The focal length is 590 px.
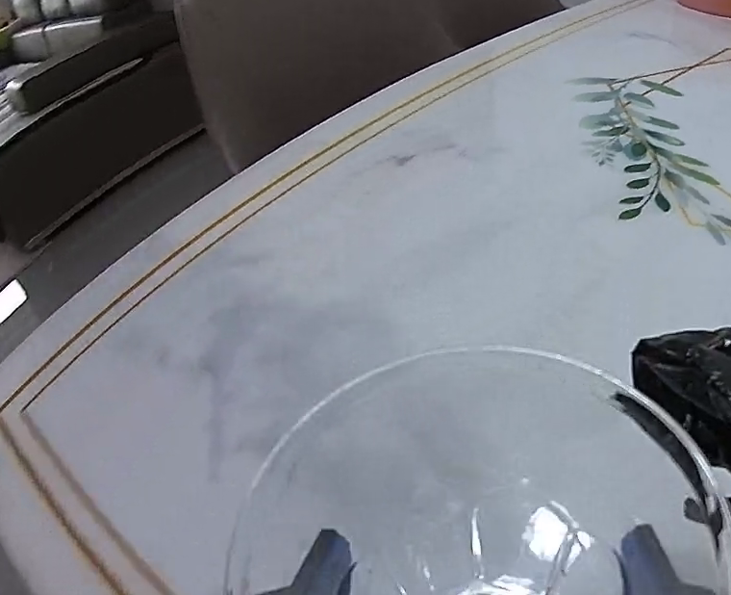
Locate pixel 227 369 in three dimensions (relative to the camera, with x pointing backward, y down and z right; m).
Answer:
(-0.315, 0.036, -0.076)

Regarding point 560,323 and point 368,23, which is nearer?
point 560,323

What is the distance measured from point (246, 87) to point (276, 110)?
0.053 m

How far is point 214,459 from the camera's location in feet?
0.891

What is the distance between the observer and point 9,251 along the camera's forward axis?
207.7cm

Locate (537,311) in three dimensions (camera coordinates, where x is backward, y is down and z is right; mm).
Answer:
(-307, 7, 91)

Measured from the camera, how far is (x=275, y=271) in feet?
1.217

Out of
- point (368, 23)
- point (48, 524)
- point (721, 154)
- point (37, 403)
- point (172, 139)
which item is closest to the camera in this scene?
point (48, 524)

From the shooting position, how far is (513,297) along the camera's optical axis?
319 millimetres

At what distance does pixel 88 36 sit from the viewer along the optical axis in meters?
2.391

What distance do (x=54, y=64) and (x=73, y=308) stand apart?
206.7 centimetres

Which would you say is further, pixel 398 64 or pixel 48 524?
pixel 398 64

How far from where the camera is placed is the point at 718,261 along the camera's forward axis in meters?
0.317

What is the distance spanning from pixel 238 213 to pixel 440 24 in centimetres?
63.4

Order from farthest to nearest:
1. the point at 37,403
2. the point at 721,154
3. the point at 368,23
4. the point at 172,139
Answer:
the point at 172,139 > the point at 368,23 > the point at 721,154 > the point at 37,403

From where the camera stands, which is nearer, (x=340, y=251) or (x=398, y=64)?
(x=340, y=251)

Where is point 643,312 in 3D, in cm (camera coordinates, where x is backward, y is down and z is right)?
(-29.5, 0.5, 14.9)

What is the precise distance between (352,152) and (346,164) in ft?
0.060

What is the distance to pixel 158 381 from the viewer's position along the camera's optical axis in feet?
1.044

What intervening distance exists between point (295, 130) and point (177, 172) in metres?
1.577

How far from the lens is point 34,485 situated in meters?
0.280

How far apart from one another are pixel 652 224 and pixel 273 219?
0.257 meters

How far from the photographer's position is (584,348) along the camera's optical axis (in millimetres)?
283
